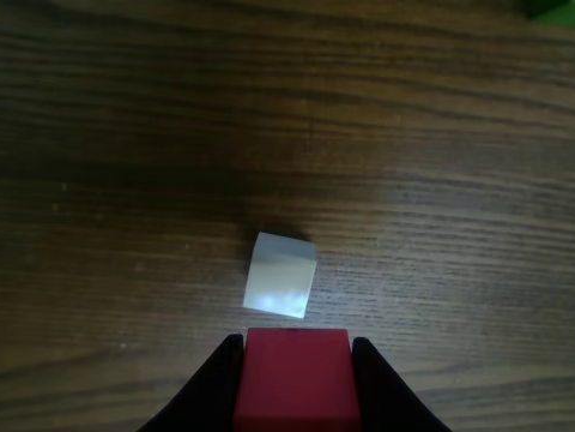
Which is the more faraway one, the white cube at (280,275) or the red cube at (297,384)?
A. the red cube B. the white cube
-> B
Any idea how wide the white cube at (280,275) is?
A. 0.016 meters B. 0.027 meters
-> B
